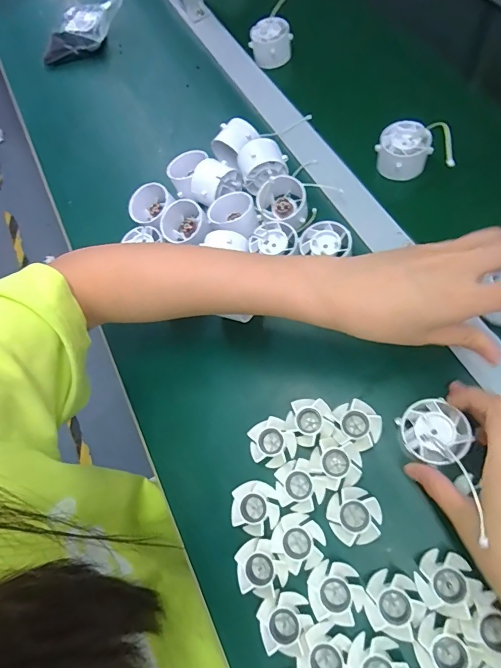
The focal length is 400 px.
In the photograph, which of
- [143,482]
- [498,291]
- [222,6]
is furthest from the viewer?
[222,6]

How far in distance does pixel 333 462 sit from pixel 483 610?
0.141 m

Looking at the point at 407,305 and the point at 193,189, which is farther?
the point at 193,189

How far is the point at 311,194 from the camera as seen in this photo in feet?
1.400

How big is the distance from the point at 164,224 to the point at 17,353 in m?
0.238

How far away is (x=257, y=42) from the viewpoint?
20.87 inches

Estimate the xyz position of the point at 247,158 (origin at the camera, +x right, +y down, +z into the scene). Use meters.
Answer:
(-0.003, -0.187, 0.424)

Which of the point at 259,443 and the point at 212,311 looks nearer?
the point at 212,311

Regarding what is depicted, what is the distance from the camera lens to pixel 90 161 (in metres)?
0.634

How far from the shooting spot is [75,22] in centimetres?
61.4

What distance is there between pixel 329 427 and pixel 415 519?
0.099 m

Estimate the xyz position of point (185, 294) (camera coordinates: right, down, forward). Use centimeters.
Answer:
(-5.1, -3.1, 31.1)

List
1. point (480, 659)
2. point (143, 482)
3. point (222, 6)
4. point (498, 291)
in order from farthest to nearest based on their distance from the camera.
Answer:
point (222, 6), point (143, 482), point (480, 659), point (498, 291)

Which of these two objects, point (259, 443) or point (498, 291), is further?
point (259, 443)

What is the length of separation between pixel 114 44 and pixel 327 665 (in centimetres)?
80.8

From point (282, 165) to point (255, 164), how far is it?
0.030 meters

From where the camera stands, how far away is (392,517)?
33.3 cm

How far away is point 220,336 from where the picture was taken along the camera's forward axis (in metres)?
0.420

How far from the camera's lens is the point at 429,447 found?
0.307 metres

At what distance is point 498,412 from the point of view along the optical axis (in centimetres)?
25.8

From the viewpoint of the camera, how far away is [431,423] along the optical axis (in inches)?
12.40

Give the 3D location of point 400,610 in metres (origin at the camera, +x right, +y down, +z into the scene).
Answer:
(0.112, 0.207, 0.298)

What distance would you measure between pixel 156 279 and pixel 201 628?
1.062ft
